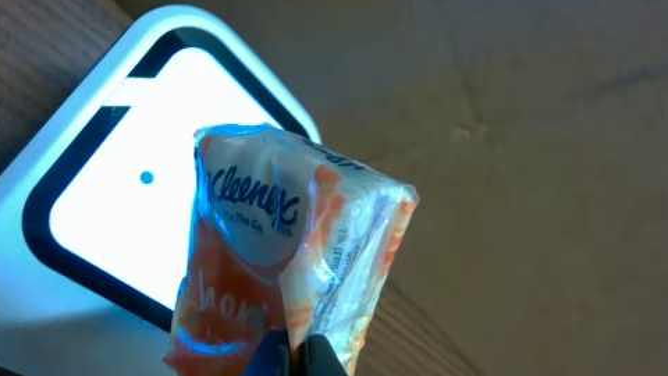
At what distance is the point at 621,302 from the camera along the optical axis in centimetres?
31.1

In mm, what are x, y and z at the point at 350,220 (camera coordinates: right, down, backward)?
(3, 7, -91)

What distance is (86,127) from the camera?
0.12m

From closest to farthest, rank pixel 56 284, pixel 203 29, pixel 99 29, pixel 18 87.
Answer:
pixel 56 284, pixel 203 29, pixel 18 87, pixel 99 29

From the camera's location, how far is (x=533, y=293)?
1.079 ft

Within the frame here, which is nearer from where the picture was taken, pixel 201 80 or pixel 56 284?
pixel 56 284

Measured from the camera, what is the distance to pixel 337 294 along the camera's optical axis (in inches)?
3.72

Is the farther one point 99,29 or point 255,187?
point 99,29

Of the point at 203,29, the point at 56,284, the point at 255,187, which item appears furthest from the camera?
the point at 203,29

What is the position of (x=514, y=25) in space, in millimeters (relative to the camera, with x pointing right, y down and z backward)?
(74, -67, -191)

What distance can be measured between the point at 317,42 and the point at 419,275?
204 millimetres

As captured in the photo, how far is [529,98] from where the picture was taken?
0.21 m

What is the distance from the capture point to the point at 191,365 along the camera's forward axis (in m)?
0.11

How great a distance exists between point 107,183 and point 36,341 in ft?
0.17

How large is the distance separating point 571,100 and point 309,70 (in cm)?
12.3

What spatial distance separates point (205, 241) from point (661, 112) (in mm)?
202

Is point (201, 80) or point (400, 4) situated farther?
point (400, 4)

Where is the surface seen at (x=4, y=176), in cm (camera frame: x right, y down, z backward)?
(-8.4, -0.3, -10.9)

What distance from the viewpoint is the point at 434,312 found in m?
0.39

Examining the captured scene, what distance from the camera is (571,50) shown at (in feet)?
0.63

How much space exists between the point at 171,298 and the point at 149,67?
0.07m

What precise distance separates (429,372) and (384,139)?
21.2 centimetres

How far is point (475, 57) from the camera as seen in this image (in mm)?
206
